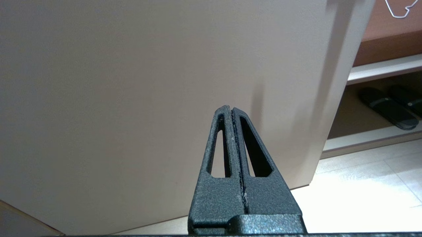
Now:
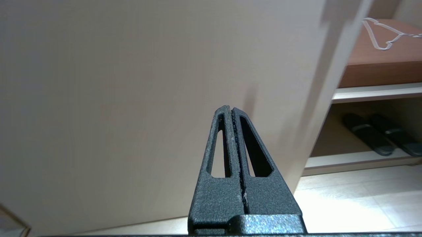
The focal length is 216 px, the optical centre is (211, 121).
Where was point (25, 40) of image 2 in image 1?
[27, 69]
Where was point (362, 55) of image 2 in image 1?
[377, 28]
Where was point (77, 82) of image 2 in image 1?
[83, 101]
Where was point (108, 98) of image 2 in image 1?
[116, 112]
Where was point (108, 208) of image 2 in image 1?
[132, 210]
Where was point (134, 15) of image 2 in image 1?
[128, 29]
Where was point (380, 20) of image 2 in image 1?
out of view
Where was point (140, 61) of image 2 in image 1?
[142, 73]
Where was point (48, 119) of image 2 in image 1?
[63, 138]
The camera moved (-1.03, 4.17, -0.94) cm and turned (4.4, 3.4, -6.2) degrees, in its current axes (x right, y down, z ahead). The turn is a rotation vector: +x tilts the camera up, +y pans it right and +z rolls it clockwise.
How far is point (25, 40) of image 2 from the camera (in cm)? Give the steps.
In image 1: (27, 69)
Lens distortion: small
Without the rotation = (27, 69) rotated by (-4.4, -3.4, 6.2) degrees = (14, 63)
Parallax in y = 63 - 40 = 23 px
Pixels from centre = 63 - 121 = -58 px
Depth = (focal length * move down - pixels from centre * move ahead) / parallax = (216 * 4.17 - (-58) * (-0.94)) / 23 = (900.72 - 54.52) / 23 = 846.2 / 23 = 36.8 cm
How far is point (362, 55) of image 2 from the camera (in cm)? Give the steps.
In image 1: (377, 28)
Lens distortion: small
Without the rotation = (377, 28) rotated by (-4.4, -3.4, 6.2) degrees = (361, 67)
Parallax in y = 67 - 55 = 12 px
Pixels from centre = 67 - 121 = -54 px
Depth = (focal length * move down - pixels from centre * move ahead) / parallax = (216 * 4.17 - (-54) * (-0.94)) / 12 = (900.72 - 50.76) / 12 = 849.96 / 12 = 70.8 cm
